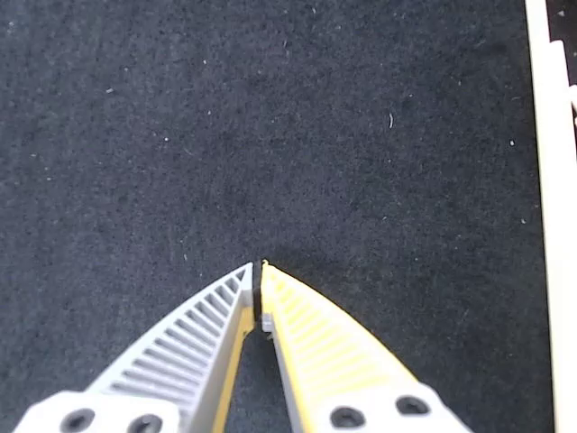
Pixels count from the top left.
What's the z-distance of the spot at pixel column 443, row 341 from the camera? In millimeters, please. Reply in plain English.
The spot at pixel column 443, row 341 sits 134 millimeters from the camera.

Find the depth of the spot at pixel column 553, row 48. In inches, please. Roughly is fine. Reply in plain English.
The z-distance from the camera to the spot at pixel column 553, row 48 is 6 inches.

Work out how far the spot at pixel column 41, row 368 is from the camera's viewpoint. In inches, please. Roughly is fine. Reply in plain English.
The z-distance from the camera to the spot at pixel column 41, row 368 is 5 inches.

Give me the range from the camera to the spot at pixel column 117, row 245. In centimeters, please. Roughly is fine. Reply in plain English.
The spot at pixel column 117, row 245 sits 13 centimeters from the camera.

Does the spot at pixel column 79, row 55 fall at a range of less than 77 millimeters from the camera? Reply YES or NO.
NO

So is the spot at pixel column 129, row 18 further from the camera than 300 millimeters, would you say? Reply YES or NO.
NO

